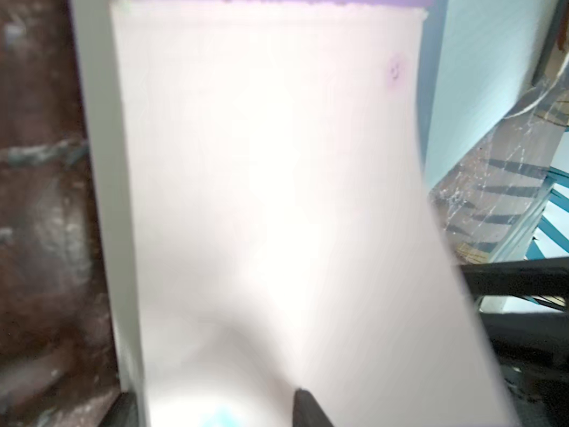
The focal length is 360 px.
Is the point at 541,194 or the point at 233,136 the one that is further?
the point at 541,194

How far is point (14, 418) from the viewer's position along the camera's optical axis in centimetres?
7.6

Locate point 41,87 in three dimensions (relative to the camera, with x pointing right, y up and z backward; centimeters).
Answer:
(-4.2, 2.1, -5.5)

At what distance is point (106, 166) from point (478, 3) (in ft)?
0.435

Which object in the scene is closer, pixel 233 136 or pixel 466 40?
pixel 233 136

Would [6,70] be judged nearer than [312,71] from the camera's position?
Yes

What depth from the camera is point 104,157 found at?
6.6cm

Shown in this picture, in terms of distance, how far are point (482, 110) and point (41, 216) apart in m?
0.184

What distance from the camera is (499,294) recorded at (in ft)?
0.470

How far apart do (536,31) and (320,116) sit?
0.155 meters

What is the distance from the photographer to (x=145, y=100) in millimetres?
61

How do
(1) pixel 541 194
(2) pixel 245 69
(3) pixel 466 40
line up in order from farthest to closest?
(1) pixel 541 194 → (3) pixel 466 40 → (2) pixel 245 69

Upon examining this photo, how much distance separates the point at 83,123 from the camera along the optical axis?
0.063 meters

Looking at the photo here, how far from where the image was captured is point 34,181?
60mm

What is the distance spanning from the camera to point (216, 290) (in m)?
0.091

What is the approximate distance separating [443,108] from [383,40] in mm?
65

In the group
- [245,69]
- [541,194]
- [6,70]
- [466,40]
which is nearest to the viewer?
[6,70]

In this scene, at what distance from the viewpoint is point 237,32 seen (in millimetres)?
67

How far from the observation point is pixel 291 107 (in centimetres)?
8.4

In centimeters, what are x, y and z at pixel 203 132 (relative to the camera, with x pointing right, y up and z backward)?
(-1.7, 1.6, -7.1)

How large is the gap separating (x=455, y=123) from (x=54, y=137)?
0.154 m

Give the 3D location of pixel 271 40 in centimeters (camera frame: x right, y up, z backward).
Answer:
(-0.3, 3.3, -7.3)

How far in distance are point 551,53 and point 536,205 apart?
377 millimetres
